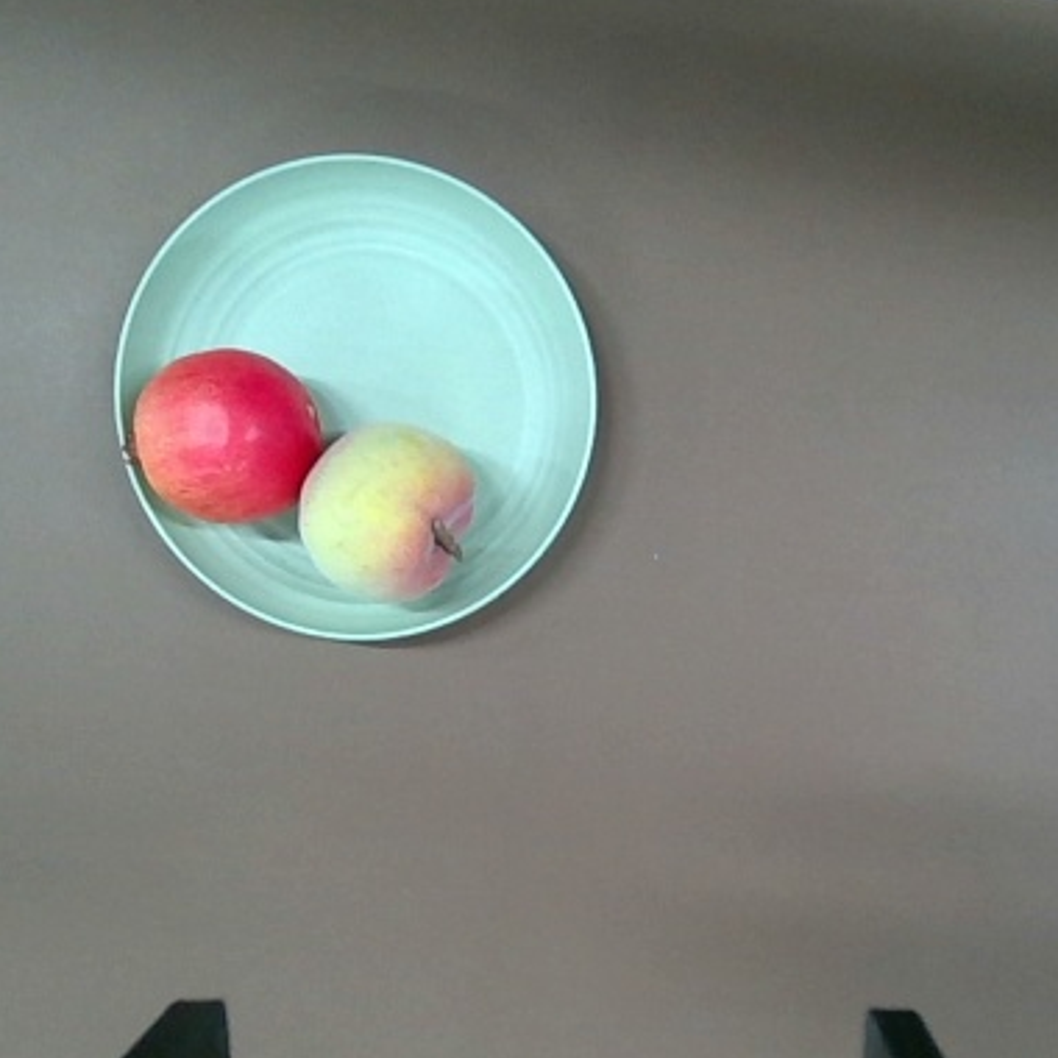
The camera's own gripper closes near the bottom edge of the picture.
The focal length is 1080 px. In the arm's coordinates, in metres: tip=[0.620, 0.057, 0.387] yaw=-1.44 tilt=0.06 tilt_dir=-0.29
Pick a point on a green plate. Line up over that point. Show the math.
Green plate: at (427, 274)
Spot straight below the gripper: (580, 713)
Gap right in the picture ≈ -0.072 m
Gap up in the picture ≈ 0.217 m
Picture right, in the arm's axes = (cos(yaw), sin(yaw)) = (cos(-1.44), sin(-1.44)) = (0.130, -0.991)
Picture up, in the arm's axes = (-sin(yaw), cos(yaw)) = (0.991, 0.130)
Move = gap right × picture right + gap up × picture up = -0.072 × (0.130, -0.991) + 0.217 × (0.991, 0.130) = (0.206, 0.100) m
Target = tip + move = (0.620, 0.057) + (0.206, 0.100) = (0.826, 0.157) m
Distance to move = √(0.206² + 0.100²) = 0.229 m
Lined up before moving (within 0.02 m)? 0.229 ≥ 0.02, so no
